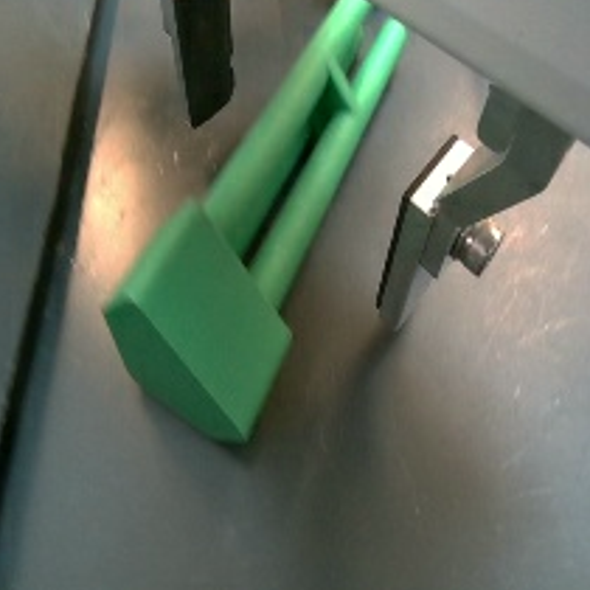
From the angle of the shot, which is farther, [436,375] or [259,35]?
[259,35]

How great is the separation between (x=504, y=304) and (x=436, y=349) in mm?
27

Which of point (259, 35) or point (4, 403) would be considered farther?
point (259, 35)

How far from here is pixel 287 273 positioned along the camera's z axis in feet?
0.423

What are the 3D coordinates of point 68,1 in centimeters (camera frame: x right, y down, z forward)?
(-10.4, -10.2, 19.1)

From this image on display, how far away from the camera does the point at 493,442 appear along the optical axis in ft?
0.406

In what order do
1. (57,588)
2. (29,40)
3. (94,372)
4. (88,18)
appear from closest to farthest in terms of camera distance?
(57,588) → (94,372) → (29,40) → (88,18)

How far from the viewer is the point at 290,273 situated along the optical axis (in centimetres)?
13.0

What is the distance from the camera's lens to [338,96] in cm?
15.4

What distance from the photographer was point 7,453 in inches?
4.66

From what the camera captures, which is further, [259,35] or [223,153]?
[259,35]

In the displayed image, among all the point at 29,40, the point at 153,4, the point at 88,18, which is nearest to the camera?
the point at 29,40

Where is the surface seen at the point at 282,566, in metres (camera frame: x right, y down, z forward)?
(-0.003, 0.050, 0.109)

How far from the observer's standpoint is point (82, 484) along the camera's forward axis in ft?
0.383

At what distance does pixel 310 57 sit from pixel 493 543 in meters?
0.122

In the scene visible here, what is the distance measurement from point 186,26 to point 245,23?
98 mm

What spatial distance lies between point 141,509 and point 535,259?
0.449 ft

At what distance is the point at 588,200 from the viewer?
16.3 centimetres

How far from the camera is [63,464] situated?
11.9 cm

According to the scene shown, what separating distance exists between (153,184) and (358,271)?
0.270ft

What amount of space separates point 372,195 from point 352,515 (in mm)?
87

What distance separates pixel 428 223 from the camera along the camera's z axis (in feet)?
0.347

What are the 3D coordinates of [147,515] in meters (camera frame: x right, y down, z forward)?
(-0.039, 0.043, 0.114)
